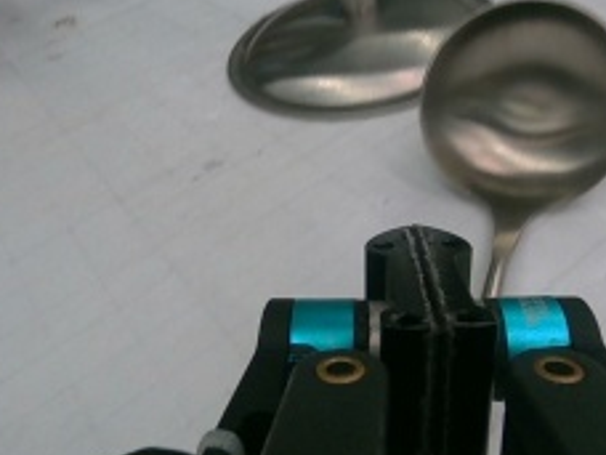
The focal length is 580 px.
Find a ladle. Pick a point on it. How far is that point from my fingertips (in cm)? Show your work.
Where the fingertips would meet: pixel (398, 288), depth ~ 11.2 cm
Ladle: pixel (530, 94), depth ~ 19.3 cm
Ahead = object depth - fingertip depth = 19.3 - 11.2 = 8.1 cm
Right of the fingertips ~ 5.1 cm
Down from the fingertips ~ -6.0 cm
Straight-line distance = sqrt(ahead**2 + right**2 + down**2) = sqrt(8.1**2 + 5.1**2 + (-6.0)**2) = 11.3 cm
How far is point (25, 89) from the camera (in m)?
0.341
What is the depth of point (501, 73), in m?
0.194
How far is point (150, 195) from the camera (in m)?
0.247
